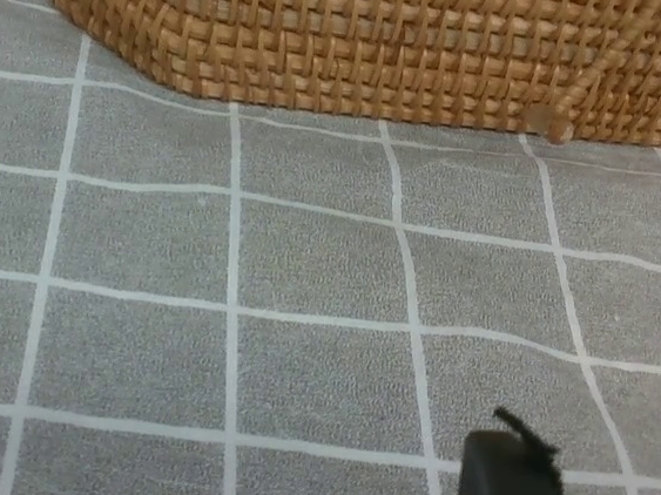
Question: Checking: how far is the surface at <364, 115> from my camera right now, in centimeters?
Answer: Around 34.2 cm.

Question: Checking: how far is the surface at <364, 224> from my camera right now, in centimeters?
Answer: Around 31.0 cm.

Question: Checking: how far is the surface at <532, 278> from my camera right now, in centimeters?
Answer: Around 31.3 cm.

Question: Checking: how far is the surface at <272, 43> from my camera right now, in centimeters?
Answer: Around 31.9 cm.

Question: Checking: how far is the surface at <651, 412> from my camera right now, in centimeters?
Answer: Around 28.9 cm.

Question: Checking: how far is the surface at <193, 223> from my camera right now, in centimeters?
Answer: Around 29.2 cm.

